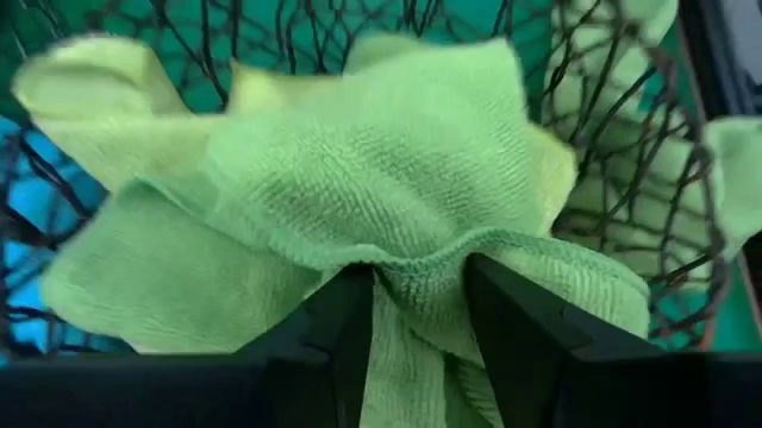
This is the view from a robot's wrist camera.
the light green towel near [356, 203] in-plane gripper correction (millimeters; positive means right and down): [-17, -22]
